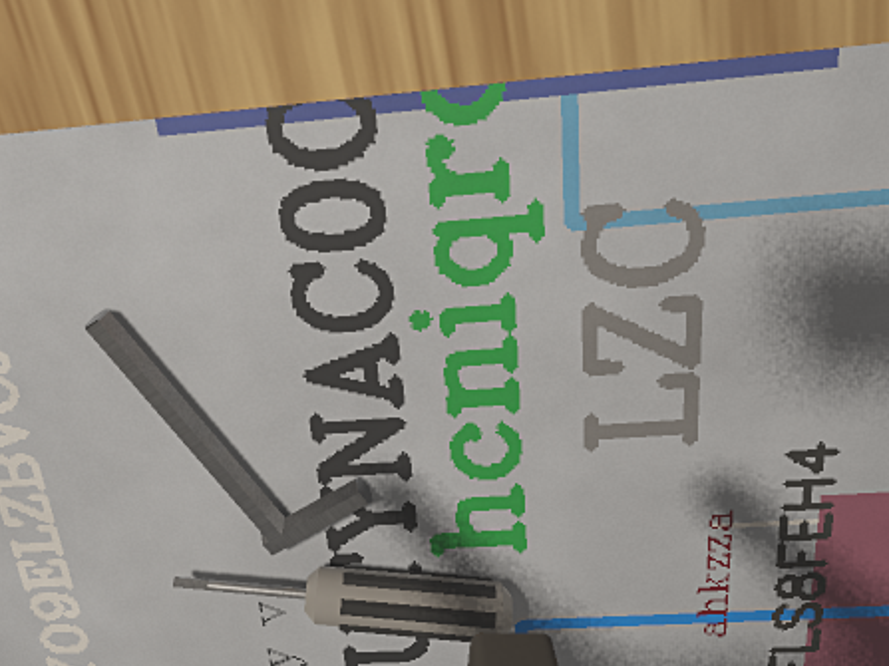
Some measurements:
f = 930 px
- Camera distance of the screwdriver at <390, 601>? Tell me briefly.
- Somewhere near 25.4 cm.
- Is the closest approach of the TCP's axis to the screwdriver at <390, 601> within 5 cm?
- No
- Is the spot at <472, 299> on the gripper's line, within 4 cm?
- No
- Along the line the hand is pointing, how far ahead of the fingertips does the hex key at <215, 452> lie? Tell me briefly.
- 11.8 cm.
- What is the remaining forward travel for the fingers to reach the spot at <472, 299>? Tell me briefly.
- About 12.4 cm.
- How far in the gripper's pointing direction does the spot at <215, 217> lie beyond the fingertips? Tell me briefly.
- It's 13.2 cm.
